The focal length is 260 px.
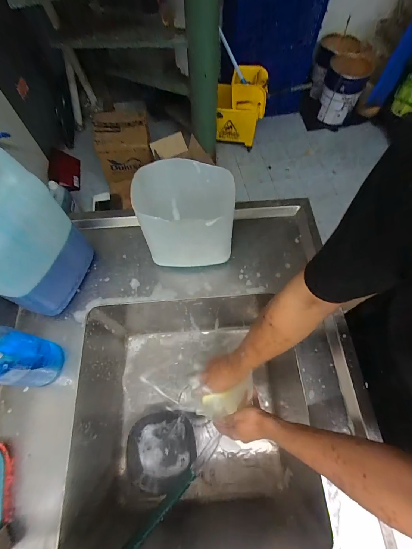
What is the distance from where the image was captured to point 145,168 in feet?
1.638

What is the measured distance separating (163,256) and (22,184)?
0.952ft

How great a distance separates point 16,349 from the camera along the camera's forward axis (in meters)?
0.460

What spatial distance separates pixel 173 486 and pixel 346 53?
2.781m

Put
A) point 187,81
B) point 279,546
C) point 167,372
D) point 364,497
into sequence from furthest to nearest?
1. point 187,81
2. point 167,372
3. point 279,546
4. point 364,497

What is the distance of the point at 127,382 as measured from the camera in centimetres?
81.2

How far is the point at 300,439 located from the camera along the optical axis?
42.0 cm

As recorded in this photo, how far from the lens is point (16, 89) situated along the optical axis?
175.6cm

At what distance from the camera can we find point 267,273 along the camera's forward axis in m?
0.645

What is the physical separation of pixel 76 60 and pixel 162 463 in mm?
2587

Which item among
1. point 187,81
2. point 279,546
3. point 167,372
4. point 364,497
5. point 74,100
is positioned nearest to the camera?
point 364,497

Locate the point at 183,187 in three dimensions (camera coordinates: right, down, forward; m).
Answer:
(-0.048, -0.186, 0.562)

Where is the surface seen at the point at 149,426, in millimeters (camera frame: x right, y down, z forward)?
(-162, 436, 752)

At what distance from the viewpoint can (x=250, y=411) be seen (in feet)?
1.678

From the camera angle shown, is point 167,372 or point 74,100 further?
point 74,100

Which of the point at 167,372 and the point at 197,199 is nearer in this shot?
the point at 197,199

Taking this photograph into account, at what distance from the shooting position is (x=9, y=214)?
42.2 cm

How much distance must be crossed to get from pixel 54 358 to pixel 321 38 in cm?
280.9

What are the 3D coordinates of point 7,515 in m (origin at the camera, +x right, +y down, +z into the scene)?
(-0.337, 0.410, 0.445)

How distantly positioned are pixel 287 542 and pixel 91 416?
0.543m

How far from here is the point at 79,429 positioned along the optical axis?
0.708 metres

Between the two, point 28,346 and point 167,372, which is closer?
point 28,346

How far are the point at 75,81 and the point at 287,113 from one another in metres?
1.684
